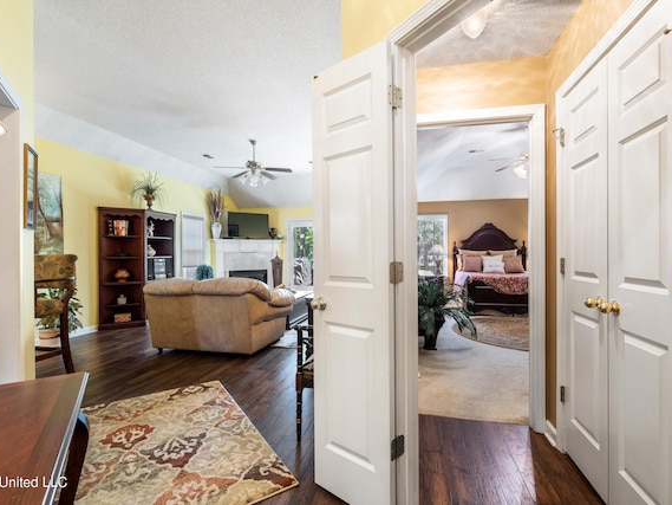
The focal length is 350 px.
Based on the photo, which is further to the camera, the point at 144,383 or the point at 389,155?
the point at 144,383

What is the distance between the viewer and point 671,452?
3.80 ft

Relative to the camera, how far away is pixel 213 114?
4.54 metres

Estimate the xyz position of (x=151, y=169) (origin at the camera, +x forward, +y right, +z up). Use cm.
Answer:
(637, -332, 149)

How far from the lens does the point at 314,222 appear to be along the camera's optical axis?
67.3 inches

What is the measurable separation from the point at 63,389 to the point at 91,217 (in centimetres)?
535

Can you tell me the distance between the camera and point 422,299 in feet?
13.2

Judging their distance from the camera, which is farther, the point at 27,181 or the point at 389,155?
the point at 27,181

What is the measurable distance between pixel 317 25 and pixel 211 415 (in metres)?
3.03

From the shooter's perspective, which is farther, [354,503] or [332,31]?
[332,31]

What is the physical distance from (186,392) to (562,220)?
3042 mm

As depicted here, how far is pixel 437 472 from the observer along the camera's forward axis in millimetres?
1847

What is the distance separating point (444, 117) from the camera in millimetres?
2379

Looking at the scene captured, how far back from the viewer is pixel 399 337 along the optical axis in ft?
4.89

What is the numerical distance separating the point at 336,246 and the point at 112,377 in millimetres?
2977

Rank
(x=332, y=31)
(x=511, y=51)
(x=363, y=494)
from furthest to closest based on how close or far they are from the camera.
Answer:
(x=332, y=31)
(x=511, y=51)
(x=363, y=494)

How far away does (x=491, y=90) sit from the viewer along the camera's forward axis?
231cm

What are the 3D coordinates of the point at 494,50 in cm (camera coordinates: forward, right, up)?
(220, 101, 128)

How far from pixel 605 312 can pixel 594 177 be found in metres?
0.62

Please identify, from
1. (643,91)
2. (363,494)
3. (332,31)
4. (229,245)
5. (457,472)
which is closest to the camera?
(643,91)

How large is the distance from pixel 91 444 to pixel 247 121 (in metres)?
3.98

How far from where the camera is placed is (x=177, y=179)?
7048 millimetres

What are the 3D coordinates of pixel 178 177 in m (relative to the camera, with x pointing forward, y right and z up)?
(7.06, -3.14, 1.49)
